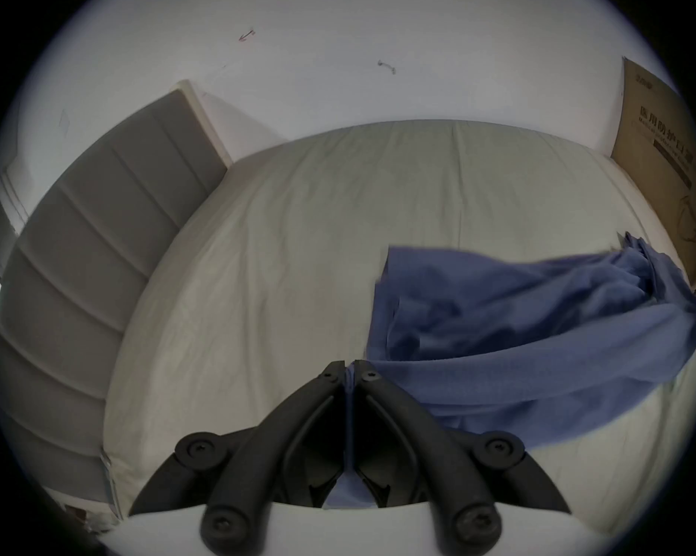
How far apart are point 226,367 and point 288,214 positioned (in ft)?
0.756

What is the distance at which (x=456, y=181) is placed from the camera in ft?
0.885

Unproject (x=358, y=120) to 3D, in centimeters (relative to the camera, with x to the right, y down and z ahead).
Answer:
(3.1, -46.3, 51.2)

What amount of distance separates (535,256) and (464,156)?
24.1cm

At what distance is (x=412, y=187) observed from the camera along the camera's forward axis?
28.0 cm

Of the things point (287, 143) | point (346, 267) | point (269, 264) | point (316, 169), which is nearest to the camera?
point (346, 267)

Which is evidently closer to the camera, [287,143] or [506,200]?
[506,200]

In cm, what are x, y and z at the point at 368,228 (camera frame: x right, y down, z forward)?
(2.4, -5.9, 25.1)

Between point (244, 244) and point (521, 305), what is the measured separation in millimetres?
350

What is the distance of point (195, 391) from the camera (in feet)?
0.577

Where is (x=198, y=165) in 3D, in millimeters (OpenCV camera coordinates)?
(-452, -339, 480)

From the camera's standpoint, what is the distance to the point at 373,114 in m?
0.492

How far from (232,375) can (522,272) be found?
310 mm

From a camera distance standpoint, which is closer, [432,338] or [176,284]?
[432,338]

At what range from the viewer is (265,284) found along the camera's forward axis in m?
0.238

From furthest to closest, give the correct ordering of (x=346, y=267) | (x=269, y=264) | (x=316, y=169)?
(x=316, y=169) > (x=269, y=264) > (x=346, y=267)

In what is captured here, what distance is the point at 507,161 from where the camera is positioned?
28.2cm

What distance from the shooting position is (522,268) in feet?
0.554

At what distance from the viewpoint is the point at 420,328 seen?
160 millimetres

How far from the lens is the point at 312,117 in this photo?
51.3 centimetres

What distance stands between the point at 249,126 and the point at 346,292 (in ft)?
2.258

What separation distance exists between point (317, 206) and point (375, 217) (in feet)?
0.316

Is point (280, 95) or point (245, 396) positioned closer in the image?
point (245, 396)
